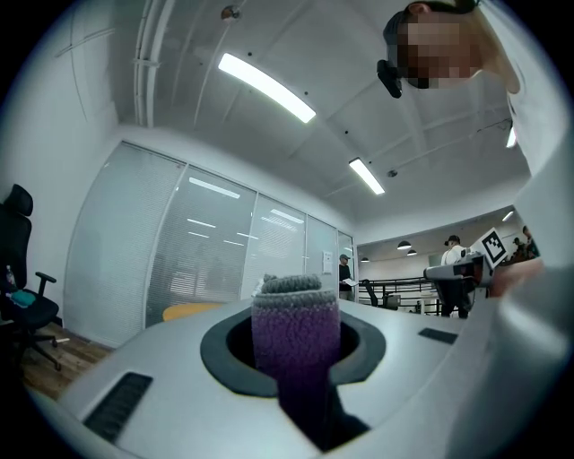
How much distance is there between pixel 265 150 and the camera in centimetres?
241.2

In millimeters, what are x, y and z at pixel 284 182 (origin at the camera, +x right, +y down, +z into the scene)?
(-98, -886, 2524)

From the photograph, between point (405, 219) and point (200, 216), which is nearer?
point (200, 216)

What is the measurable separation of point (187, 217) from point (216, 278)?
0.808m

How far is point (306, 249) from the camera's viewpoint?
245.8 centimetres

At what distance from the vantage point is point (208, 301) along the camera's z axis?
4.313 feet

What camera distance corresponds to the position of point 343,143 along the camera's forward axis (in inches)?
87.73

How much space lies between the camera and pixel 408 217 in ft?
9.199

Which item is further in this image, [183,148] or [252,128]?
[252,128]

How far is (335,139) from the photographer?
2167 mm

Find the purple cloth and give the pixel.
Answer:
(293, 339)

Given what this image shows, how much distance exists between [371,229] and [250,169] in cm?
347.8

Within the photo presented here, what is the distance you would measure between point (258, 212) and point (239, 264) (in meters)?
0.809

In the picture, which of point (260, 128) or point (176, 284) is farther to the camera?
point (260, 128)

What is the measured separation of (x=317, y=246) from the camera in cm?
267.9

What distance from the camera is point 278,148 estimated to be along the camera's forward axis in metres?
2.639

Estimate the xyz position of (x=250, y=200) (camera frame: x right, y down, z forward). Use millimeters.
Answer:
(-596, -427, 1990)

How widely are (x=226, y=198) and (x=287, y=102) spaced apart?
4.683ft
